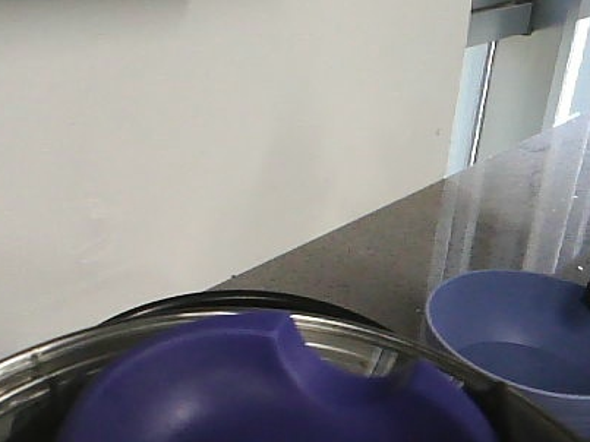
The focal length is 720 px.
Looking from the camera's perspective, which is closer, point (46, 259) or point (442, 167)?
point (46, 259)

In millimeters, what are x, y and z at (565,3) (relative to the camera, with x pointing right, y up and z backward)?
(545, 437, -1474)

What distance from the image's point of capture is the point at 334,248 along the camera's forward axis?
2.262 feet

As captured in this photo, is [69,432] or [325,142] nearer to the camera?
[69,432]

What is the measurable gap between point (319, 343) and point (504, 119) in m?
1.52

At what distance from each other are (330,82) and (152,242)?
21.2 cm

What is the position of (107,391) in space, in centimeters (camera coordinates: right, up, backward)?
(-2.4, -2.2, -9.2)

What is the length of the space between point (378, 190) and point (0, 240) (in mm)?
407

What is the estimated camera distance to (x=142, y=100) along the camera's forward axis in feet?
1.61

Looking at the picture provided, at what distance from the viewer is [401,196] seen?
0.79 meters

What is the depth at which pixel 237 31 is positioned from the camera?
530 millimetres

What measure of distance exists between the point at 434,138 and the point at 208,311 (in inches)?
24.69

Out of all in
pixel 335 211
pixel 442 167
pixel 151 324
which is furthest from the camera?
pixel 442 167

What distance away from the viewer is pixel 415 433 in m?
0.09

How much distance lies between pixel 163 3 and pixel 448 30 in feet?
1.18

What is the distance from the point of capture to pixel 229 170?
0.58 meters

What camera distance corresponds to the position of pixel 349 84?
2.126ft

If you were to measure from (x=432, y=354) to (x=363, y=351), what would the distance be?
1.9 cm

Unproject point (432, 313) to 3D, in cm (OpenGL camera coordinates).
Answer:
(9.6, -6.5, -50.2)

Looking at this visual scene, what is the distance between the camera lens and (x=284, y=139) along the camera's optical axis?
61.2 cm

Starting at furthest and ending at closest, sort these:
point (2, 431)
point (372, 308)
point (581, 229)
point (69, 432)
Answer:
point (581, 229) → point (372, 308) → point (2, 431) → point (69, 432)

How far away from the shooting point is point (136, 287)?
548mm

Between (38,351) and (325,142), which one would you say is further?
(325,142)
